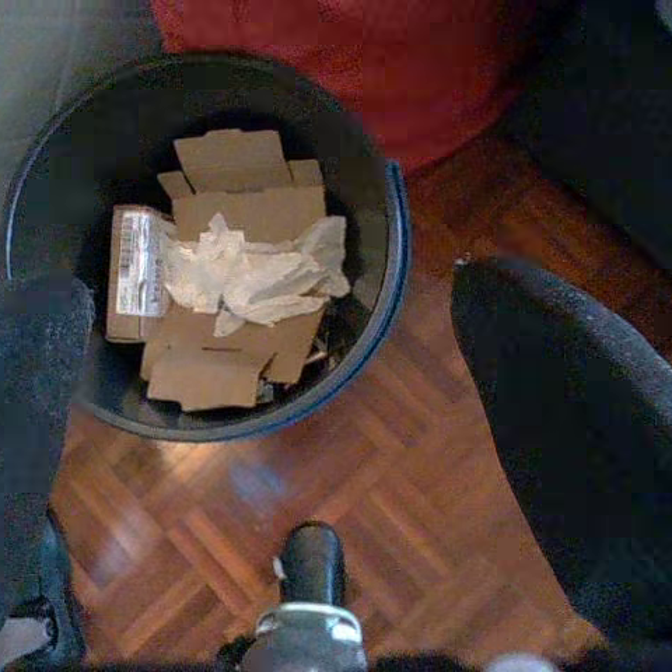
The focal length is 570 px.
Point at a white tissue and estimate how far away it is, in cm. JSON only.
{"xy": [262, 283], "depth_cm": 50.2}
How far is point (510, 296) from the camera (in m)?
0.08
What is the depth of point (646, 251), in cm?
63.3
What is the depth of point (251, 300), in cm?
50.0
